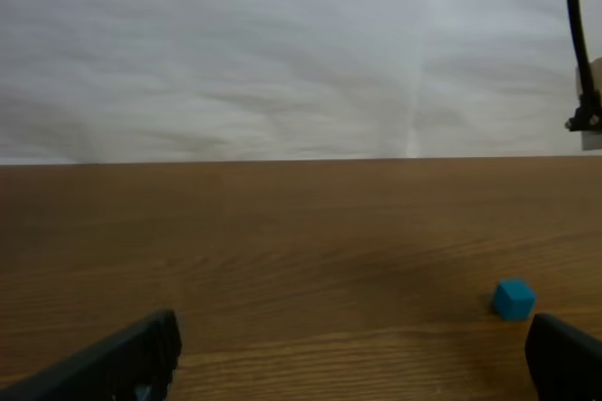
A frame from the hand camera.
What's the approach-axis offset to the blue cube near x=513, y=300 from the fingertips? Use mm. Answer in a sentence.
The axial distance from the jaws to the blue cube near x=513, y=300 is 194mm.

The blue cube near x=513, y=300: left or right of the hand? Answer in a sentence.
Relative to my fingers, the blue cube near x=513, y=300 is on my right.

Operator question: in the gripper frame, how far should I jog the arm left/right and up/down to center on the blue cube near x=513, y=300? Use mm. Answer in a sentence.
It's 139mm to the right and 155mm down in the gripper's frame.

